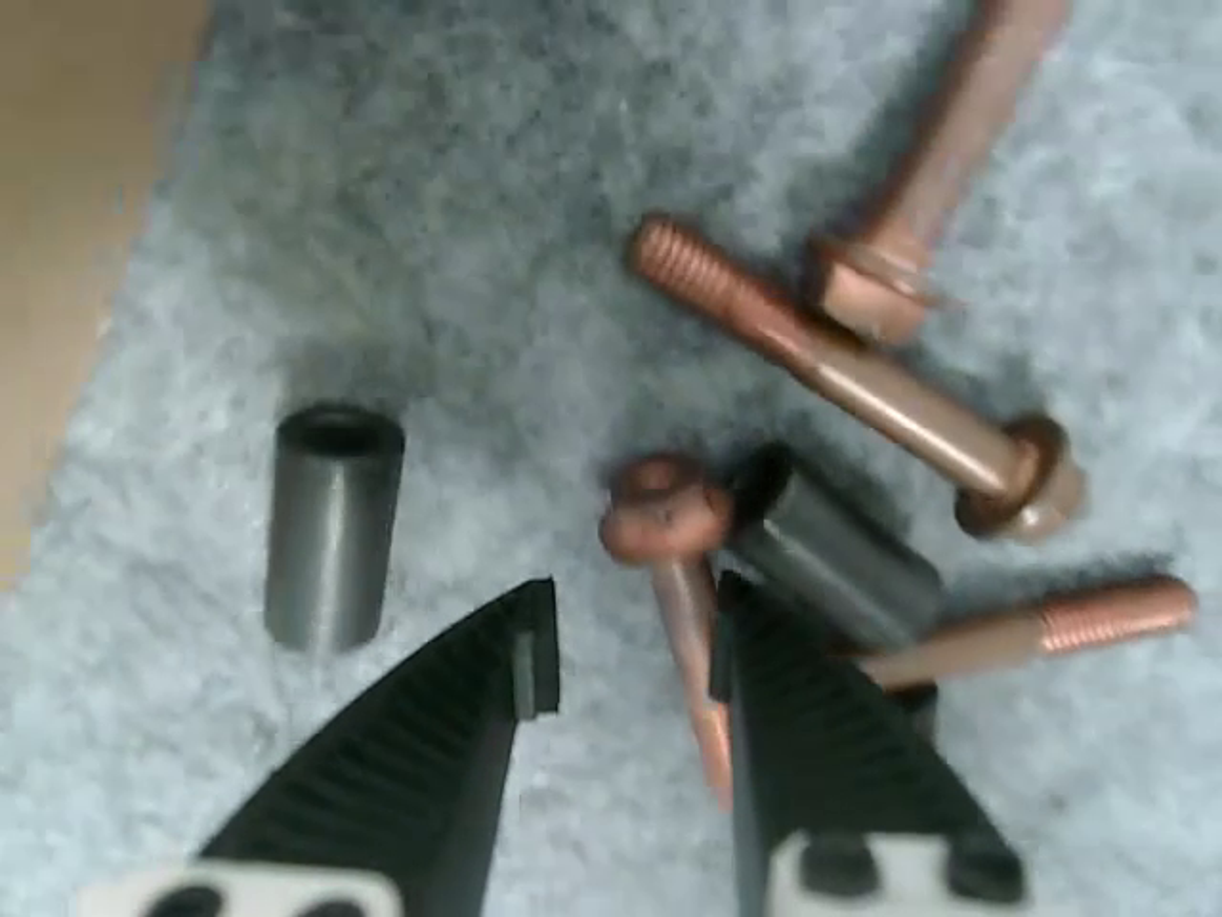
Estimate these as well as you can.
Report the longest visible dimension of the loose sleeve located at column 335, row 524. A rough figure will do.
roughly 4 centimetres
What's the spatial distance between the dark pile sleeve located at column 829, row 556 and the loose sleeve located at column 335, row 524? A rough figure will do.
roughly 7 centimetres
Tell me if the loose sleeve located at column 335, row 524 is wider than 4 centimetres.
no
